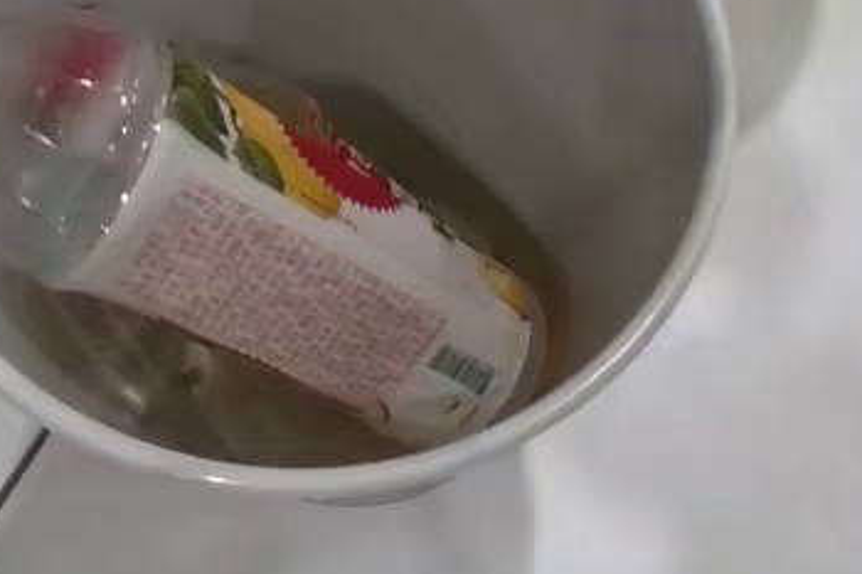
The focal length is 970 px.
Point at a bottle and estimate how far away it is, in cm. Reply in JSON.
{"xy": [77, 151], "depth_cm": 22.2}
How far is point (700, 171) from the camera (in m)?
0.23
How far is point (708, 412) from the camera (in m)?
0.46
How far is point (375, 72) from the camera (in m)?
0.36
